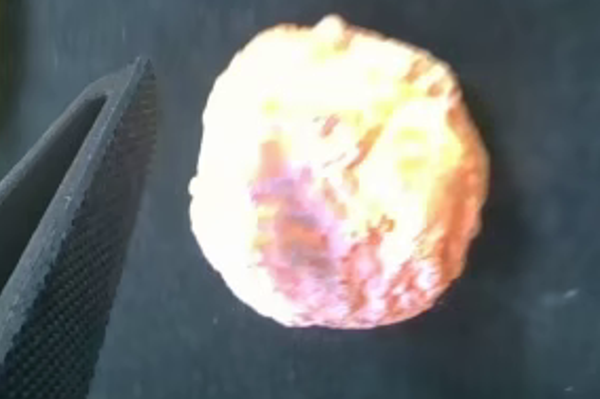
Let's figure out how wide the bun is.
=> 6.9 centimeters
Let me know the depth of the bun.
=> 14.9 centimeters
